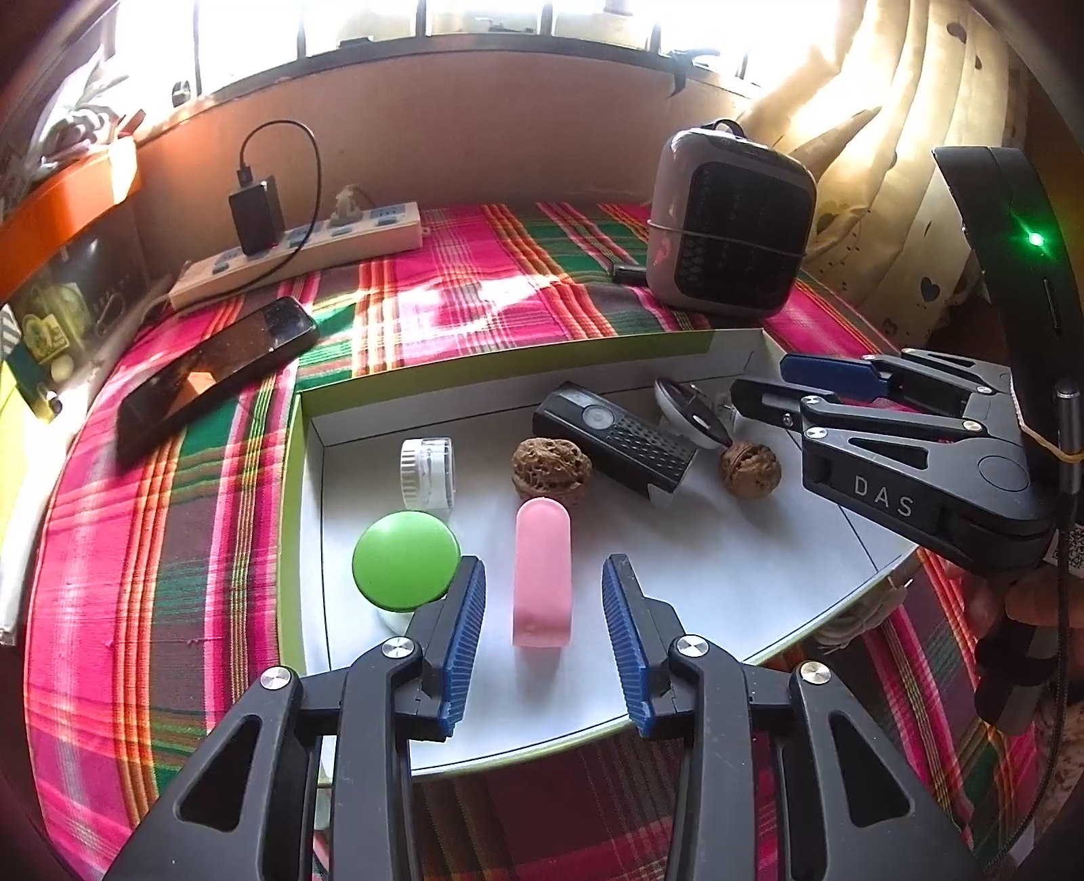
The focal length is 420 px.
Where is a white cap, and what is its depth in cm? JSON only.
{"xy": [427, 472], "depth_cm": 14.5}
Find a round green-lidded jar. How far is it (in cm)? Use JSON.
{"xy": [404, 559], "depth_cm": 11.5}
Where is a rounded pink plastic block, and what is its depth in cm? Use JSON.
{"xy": [542, 576], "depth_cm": 12.4}
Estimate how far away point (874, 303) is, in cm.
52.0
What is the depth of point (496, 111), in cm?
34.9
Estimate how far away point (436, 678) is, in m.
0.072
